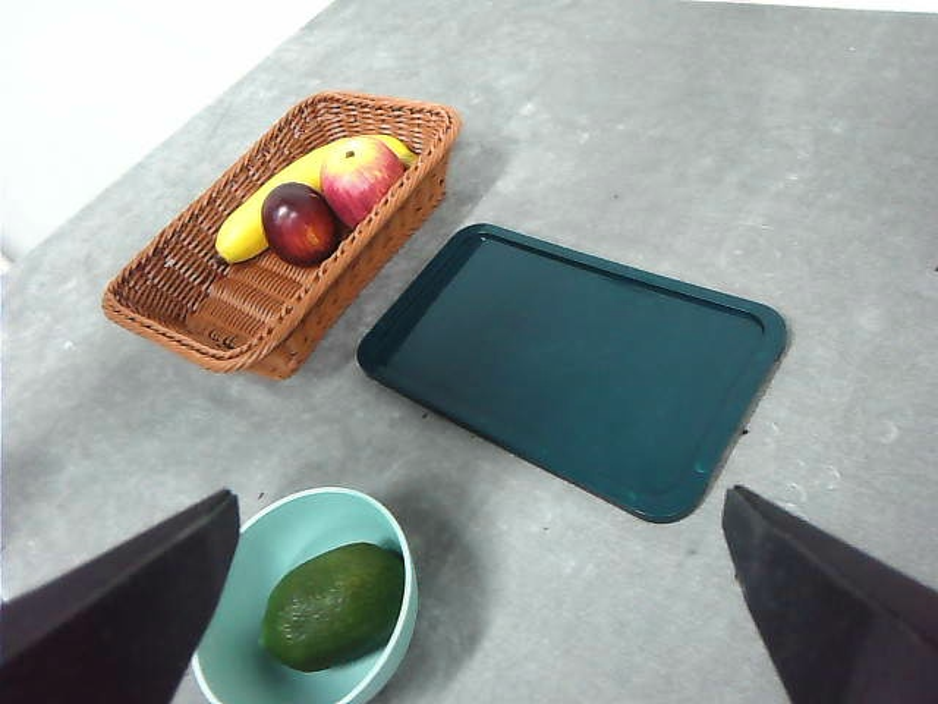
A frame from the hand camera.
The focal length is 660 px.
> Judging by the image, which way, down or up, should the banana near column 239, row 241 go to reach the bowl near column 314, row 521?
down
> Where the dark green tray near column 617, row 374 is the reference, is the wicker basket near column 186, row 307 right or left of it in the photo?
left
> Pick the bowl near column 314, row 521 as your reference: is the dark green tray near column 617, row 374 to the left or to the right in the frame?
right
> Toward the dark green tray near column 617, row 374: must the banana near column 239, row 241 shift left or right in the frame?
right
